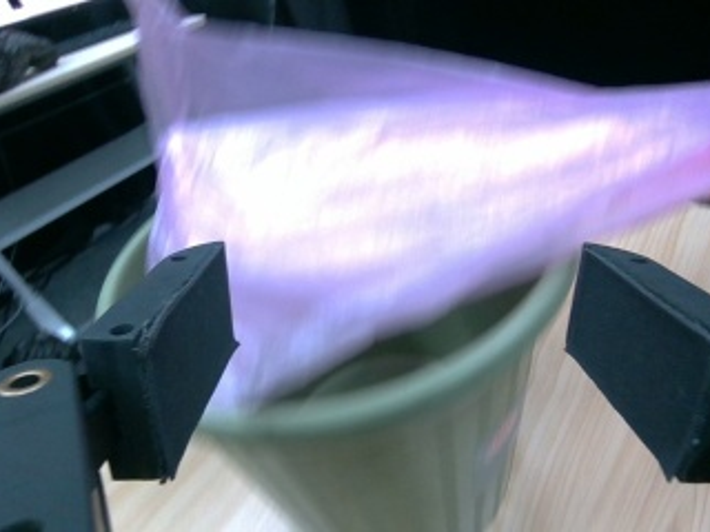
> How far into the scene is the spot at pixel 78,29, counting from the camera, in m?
The depth is 1.677 m.
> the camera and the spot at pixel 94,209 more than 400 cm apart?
No.
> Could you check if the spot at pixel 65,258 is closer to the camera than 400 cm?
Yes.
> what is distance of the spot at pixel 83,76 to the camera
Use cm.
The spot at pixel 83,76 sits about 135.9 cm away.
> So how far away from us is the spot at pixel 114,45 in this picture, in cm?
The spot at pixel 114,45 sits about 148.1 cm away.
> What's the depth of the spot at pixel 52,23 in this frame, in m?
1.616 m or so.
